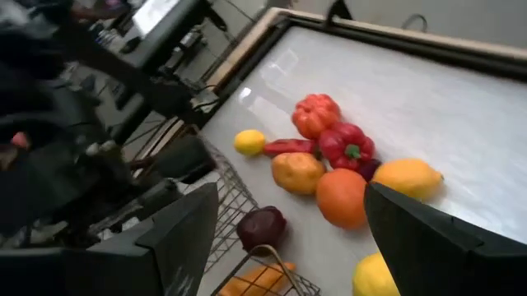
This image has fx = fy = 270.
Along the horizontal axis, is the end effector right of the red bell pepper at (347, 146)? -> no
which direction should the gripper slide sideways so it gets farther from the yellow lemon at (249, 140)? -> right
